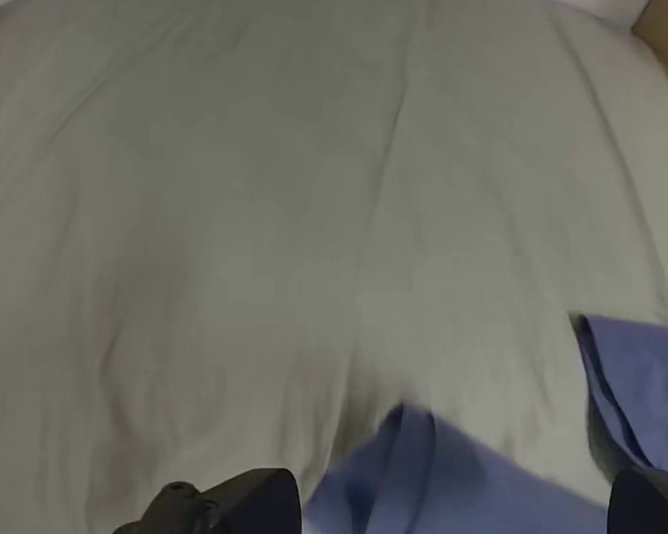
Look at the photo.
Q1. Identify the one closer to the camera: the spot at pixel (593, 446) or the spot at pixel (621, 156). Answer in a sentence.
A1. That would be the spot at pixel (593, 446).

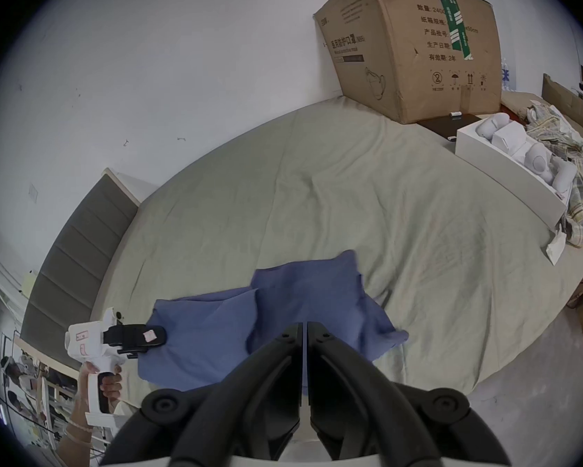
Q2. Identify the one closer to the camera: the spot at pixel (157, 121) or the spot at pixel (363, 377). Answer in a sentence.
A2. That would be the spot at pixel (363, 377).

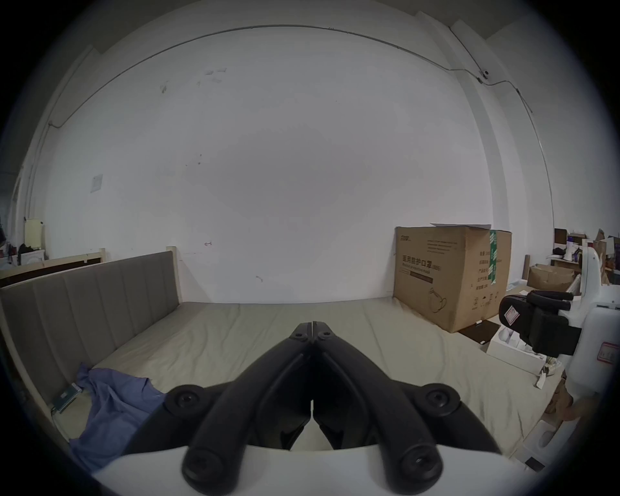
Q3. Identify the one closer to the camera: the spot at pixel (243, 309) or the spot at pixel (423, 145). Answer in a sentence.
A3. That would be the spot at pixel (243, 309).

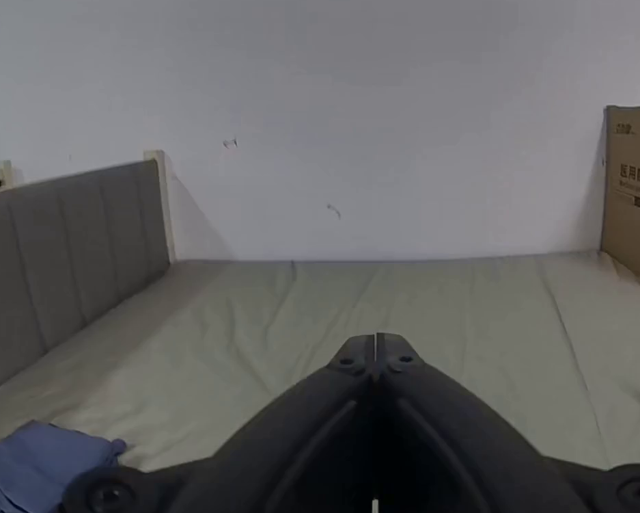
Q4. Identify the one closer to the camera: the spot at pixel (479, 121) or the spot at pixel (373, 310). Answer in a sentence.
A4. That would be the spot at pixel (373, 310).

